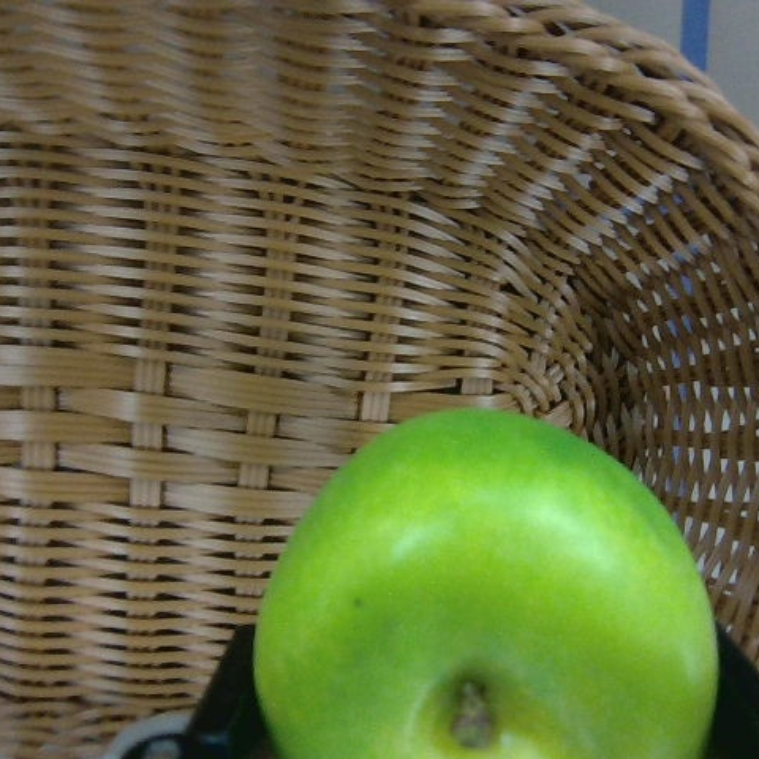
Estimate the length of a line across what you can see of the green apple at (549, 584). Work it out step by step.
Real size ≈ 7.8 cm
Edges: (269, 584), (702, 584)
Size in the image = 702 − 269 = 433 px
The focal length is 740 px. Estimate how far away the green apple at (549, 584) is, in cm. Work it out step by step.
Depth = focal length × real size / size in the image = 740 × 7.8 / 433 = 13.3 cm
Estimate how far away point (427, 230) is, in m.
0.226
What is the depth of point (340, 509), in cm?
13.3
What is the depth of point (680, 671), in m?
0.119
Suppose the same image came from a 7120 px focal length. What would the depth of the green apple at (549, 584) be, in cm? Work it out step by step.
Depth = focal length × real size / size in the image = 7120 × 7.8 / 433 = 128.3 cm
